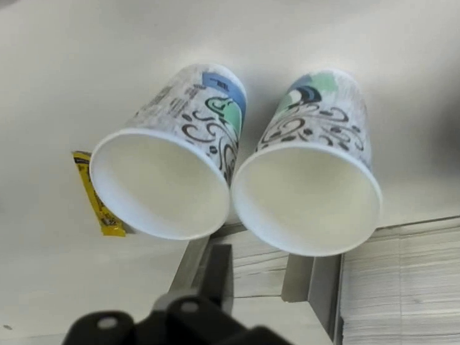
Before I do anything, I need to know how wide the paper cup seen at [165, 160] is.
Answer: Close to 0.078 m.
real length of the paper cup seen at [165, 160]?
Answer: 0.114 m or so.
